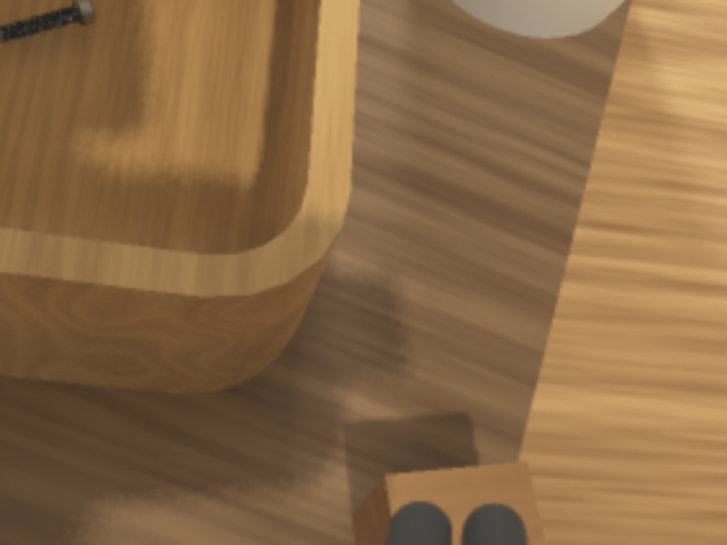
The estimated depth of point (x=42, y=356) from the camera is 210 mm.
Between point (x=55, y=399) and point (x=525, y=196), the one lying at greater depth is point (x=525, y=196).
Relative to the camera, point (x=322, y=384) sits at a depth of 233 mm.
